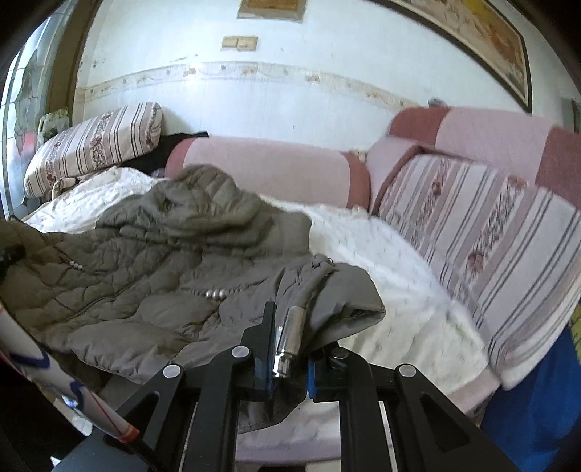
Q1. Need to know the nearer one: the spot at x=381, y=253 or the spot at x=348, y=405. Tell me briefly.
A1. The spot at x=348, y=405, I think.

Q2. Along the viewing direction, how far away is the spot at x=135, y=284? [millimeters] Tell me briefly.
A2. 289 mm, roughly.

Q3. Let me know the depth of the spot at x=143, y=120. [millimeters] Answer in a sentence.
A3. It's roughly 644 mm from the lens.

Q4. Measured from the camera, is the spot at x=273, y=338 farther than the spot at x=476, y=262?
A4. No.

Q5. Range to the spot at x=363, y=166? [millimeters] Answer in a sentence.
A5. I'd estimate 876 mm.

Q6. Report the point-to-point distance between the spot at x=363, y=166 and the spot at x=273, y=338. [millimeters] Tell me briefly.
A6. Around 950 mm.

